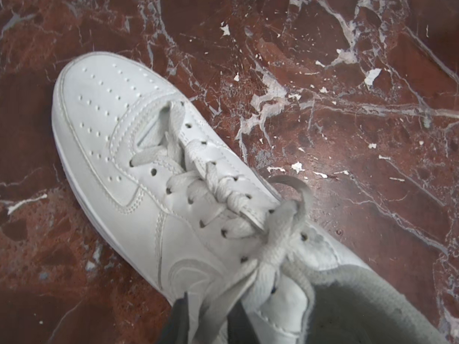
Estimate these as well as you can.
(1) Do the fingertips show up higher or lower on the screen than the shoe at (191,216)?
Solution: Lower
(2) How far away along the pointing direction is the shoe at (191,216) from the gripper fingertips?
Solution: About 3.8 cm
